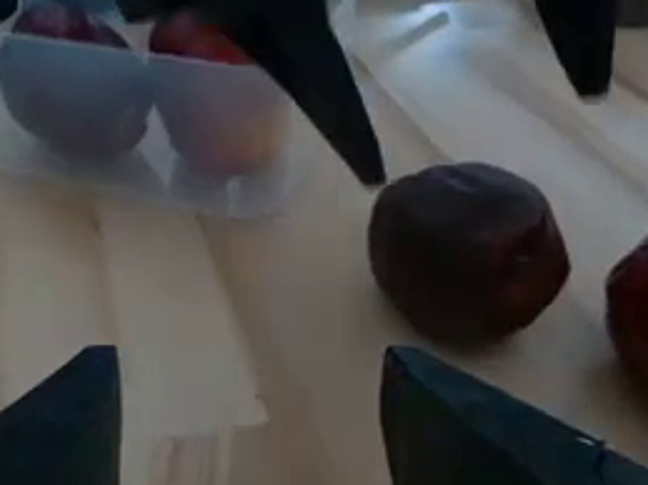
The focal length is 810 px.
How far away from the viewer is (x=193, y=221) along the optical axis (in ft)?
1.23

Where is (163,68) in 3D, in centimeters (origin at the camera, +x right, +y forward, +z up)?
(-6.8, 33.7, 7.3)

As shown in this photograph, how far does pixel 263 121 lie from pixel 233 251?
5.8cm

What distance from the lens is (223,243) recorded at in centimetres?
36.4

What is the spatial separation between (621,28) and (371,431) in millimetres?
413

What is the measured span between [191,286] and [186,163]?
0.07 metres

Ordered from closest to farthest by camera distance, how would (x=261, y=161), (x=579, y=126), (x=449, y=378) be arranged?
(x=449, y=378) → (x=261, y=161) → (x=579, y=126)

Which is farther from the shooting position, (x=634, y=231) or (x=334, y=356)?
(x=634, y=231)

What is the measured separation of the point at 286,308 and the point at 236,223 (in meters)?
0.06

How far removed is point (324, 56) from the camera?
0.24 m

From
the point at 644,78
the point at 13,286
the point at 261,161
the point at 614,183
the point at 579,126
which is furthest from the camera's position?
the point at 644,78

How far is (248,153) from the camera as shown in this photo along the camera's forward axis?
0.36 metres

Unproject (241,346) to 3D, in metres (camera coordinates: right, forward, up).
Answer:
(-0.032, 0.311, -0.040)

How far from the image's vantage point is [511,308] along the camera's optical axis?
301 mm

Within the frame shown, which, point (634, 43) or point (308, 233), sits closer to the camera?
point (308, 233)

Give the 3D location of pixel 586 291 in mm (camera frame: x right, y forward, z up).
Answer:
(105, 356, -20)

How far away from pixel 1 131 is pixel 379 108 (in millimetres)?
212

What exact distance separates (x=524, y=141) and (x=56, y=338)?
0.27 meters

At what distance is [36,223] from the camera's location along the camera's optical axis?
366 millimetres

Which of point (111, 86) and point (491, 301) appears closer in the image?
point (491, 301)

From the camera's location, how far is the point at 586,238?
38.6cm

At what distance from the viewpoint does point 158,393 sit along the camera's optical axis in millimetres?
288

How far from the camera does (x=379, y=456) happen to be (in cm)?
27.4
